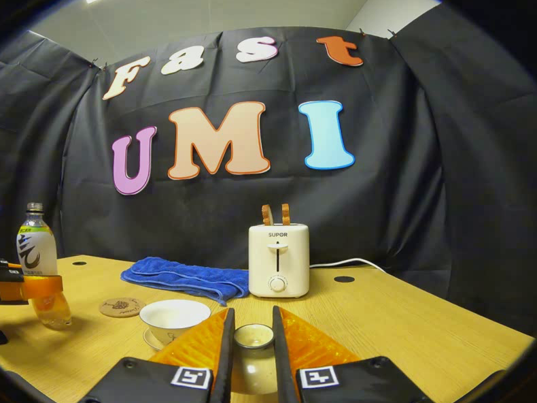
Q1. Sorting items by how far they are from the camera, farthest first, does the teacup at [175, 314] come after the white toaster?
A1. Yes.

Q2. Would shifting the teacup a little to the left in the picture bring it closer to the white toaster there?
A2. No.

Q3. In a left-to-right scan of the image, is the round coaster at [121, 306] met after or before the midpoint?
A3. Before.

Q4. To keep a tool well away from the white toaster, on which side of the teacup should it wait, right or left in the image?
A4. Left.

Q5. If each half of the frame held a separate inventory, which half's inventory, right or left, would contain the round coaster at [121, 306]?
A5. Left.

